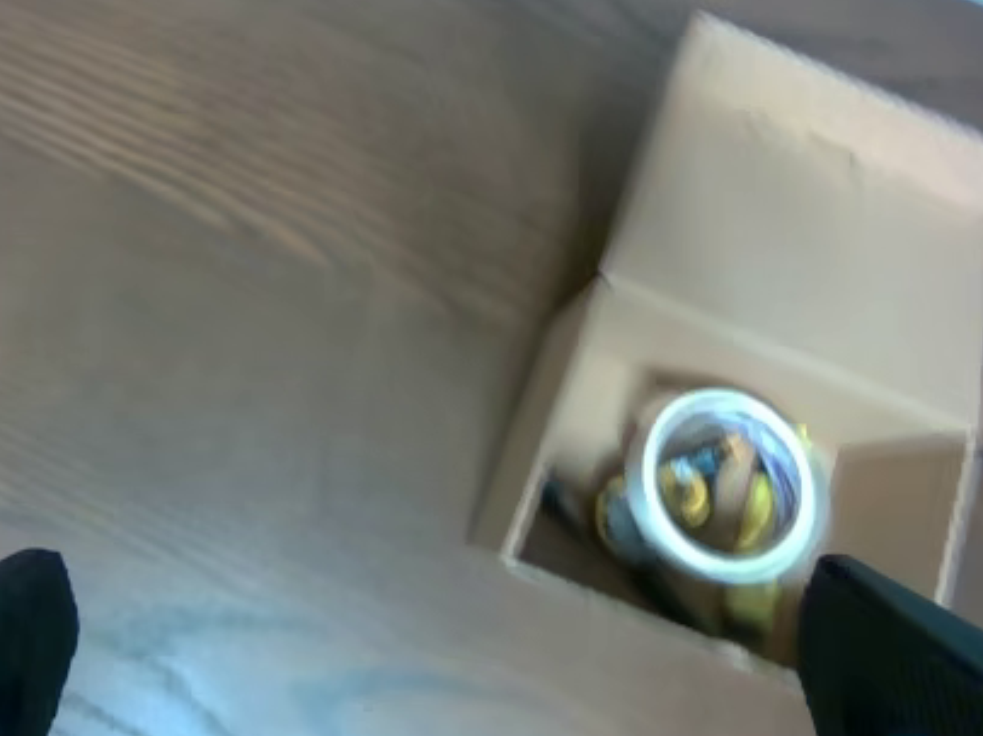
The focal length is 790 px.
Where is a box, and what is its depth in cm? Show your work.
Position in the image: (829, 279)
Endpoints: (593, 284), (975, 449)
Size in the image = sqrt((975 - 593)^2 + (449 - 284)^2) = 416 px
Real size ≈ 19.1 cm
Depth = focal length * real size / size in the image = 790 * 19.1 / 416 = 36.3 cm
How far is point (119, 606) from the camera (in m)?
0.395
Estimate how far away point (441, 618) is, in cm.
41.0
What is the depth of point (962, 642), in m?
0.071
